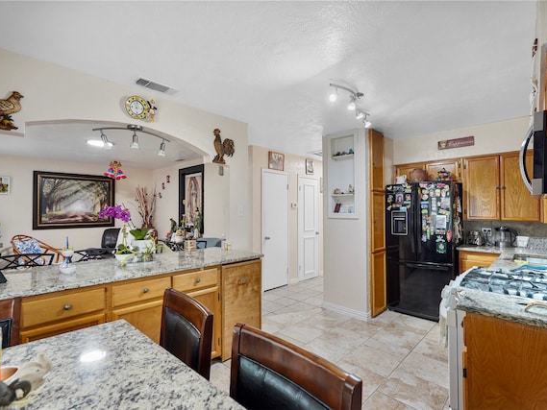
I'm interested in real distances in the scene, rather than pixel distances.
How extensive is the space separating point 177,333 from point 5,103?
1.91m

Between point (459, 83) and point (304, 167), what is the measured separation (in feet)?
10.4

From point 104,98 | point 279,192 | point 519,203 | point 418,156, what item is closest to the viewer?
point 104,98

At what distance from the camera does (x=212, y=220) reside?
4.80 m

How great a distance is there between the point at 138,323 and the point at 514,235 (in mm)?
4251

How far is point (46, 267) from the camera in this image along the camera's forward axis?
80.9 inches

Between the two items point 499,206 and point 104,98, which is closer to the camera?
point 104,98

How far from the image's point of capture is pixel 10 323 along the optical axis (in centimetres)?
141

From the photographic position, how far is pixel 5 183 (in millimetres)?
5014

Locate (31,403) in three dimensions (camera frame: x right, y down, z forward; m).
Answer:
(-0.60, 0.49, 0.67)

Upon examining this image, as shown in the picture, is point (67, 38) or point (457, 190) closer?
point (67, 38)

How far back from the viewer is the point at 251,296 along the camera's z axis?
259 centimetres

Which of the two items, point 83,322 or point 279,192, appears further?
point 279,192

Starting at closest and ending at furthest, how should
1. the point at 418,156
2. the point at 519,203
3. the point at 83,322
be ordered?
the point at 83,322 < the point at 519,203 < the point at 418,156

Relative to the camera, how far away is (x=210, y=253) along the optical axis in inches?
104

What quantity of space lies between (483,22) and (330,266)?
293cm

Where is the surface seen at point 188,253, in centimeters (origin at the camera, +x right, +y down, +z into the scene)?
(-84, 48, 271)

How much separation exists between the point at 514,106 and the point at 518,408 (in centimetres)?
288

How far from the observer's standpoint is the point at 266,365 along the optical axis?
79 centimetres

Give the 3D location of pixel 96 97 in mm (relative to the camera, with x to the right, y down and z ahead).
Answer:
(-1398, -850, 2148)

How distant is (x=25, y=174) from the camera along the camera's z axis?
525cm

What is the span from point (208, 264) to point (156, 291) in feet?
1.43

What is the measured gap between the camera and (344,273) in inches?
144
